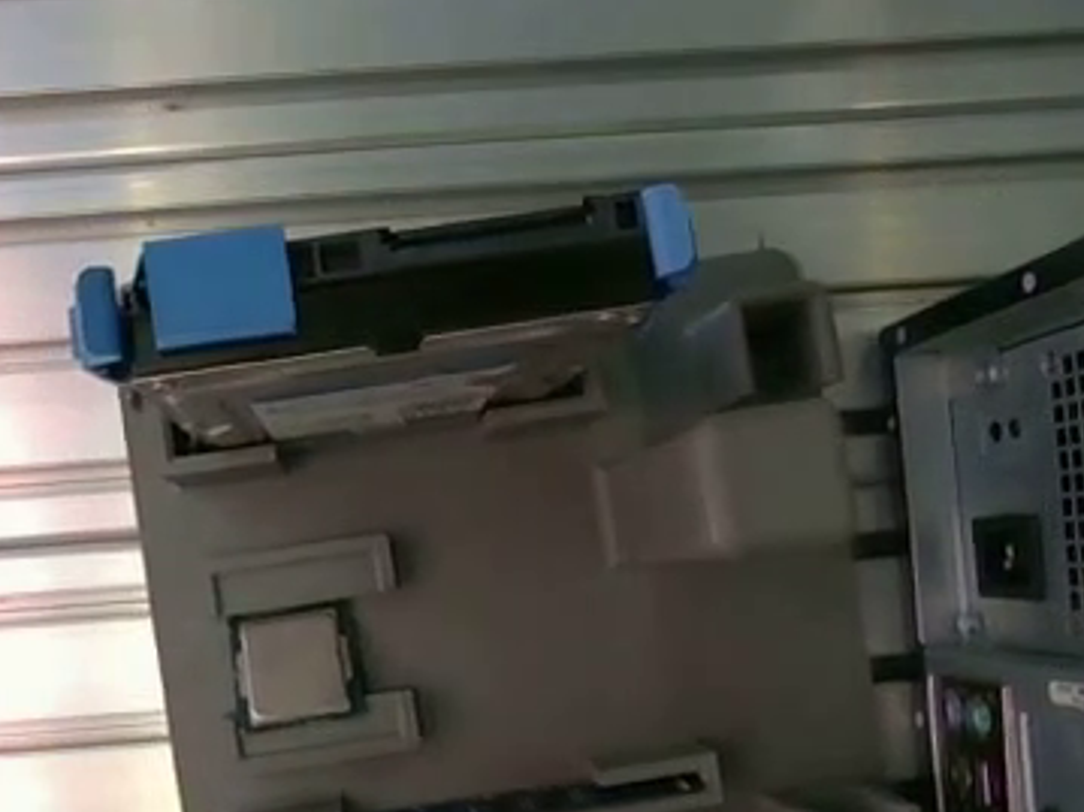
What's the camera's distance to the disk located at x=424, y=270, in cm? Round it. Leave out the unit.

22

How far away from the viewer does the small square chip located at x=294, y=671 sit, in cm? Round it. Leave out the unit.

36

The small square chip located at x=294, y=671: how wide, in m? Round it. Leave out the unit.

0.03

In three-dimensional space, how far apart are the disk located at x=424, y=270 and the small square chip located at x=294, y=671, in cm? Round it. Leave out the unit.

17

